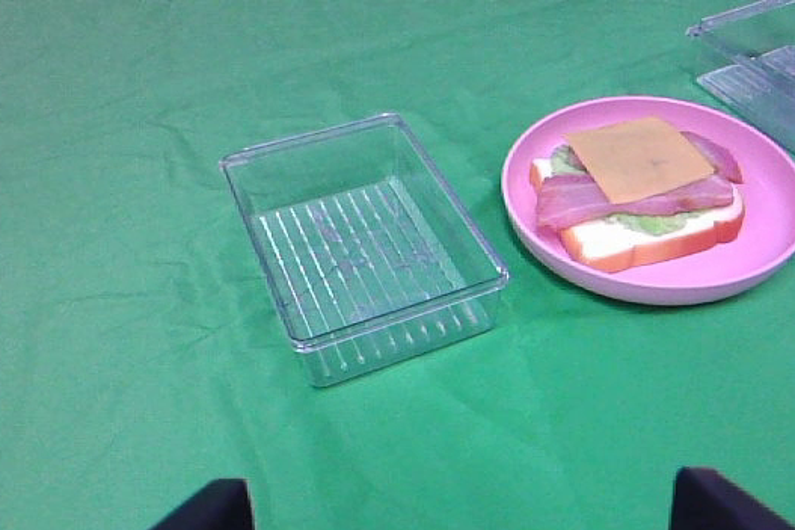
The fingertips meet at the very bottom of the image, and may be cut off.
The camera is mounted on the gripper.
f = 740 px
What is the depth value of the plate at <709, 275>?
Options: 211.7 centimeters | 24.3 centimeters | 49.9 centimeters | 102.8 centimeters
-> 49.9 centimeters
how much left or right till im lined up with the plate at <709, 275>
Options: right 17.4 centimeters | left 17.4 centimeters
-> right 17.4 centimeters
